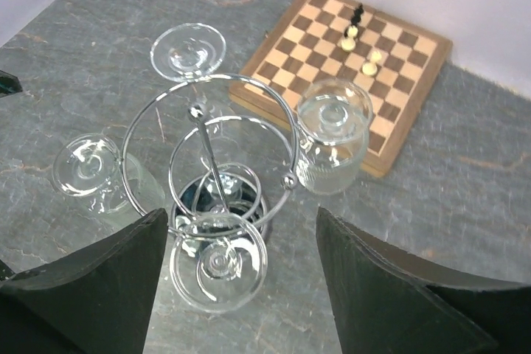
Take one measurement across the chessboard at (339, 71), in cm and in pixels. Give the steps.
True size ≈ 28.6 cm
Endpoints: (268, 35), (419, 111)
Size in the image = √((419 − 268)² + (111 − 35)²) = 169 px
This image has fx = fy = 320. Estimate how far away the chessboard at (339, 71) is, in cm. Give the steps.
Distance = focal length × true size ÷ size in the image = 320 × 28.6 ÷ 169 = 54.2 cm
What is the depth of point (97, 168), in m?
0.259
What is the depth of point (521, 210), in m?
0.472
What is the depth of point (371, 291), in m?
0.086
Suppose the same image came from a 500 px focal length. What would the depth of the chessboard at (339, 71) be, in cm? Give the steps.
Distance = focal length × true size ÷ size in the image = 500 × 28.6 ÷ 169 = 84.6 cm
